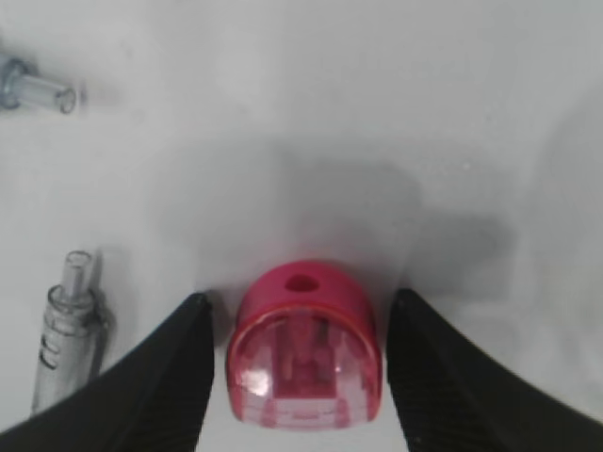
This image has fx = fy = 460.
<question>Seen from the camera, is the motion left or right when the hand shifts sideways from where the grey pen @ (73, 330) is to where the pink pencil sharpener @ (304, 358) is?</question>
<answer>Right</answer>
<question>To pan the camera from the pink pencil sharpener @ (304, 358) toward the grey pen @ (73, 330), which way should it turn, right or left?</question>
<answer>Left</answer>
